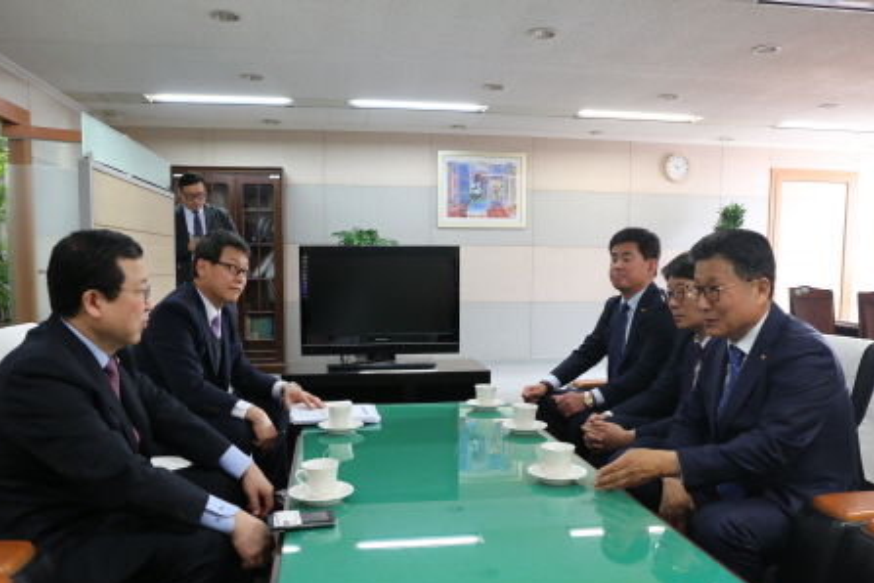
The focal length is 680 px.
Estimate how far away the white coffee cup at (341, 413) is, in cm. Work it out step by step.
Edge pixels: (339, 401), (339, 430)
True span ~ 9.0 cm
Apparent span = 430 - 401 = 29 px
Depth = focal length * true span / apparent span = 680 * 9.0 / 29 = 211.0 cm
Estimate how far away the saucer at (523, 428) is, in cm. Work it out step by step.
Edge pixels: (502, 424), (547, 426)
True span ~ 13.8 cm
Apparent span = sqrt((547 - 502)**2 + (426 - 424)**2) = 45 px
Depth = focal length * true span / apparent span = 680 * 13.8 / 45 = 208.5 cm
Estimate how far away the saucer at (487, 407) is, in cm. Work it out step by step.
Edge pixels: (465, 404), (506, 403)
True span ~ 14.8 cm
Apparent span = sqrt((506 - 465)**2 + (404 - 403)**2) = 41 px
Depth = focal length * true span / apparent span = 680 * 14.8 / 41 = 245.5 cm
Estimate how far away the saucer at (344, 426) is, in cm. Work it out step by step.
Edge pixels: (318, 427), (364, 424)
True span ~ 14.0 cm
Apparent span = sqrt((364 - 318)**2 + (427 - 424)**2) = 46 px
Depth = focal length * true span / apparent span = 680 * 14.0 / 46 = 207.0 cm
